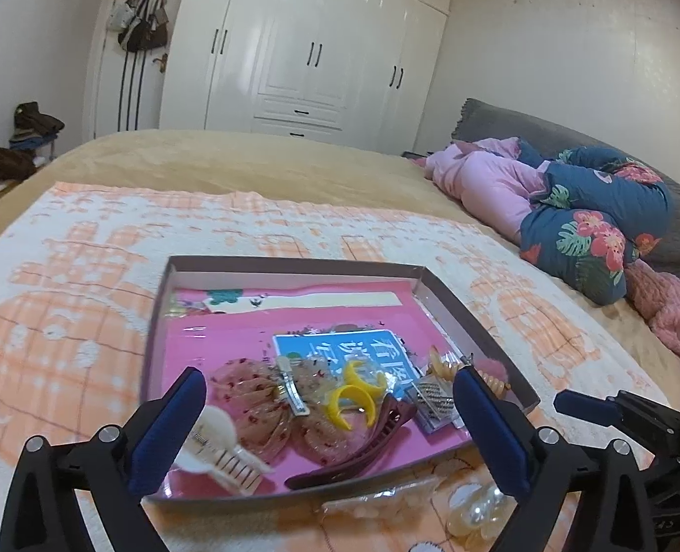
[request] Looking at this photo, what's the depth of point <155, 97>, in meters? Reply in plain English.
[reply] The z-distance from the camera to point <155, 97> is 2.150 m.
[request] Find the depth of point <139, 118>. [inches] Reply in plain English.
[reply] Seen from the camera, point <139, 118> lies at a depth of 86.8 in.
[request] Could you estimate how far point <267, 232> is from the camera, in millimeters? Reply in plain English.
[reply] In camera coordinates, point <267, 232> has a depth of 431 mm.
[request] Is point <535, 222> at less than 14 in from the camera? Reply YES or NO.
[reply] NO
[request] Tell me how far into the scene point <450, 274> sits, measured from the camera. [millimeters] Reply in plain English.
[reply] Point <450, 274> is at a depth of 454 mm.
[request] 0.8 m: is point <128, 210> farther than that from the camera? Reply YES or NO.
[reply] NO
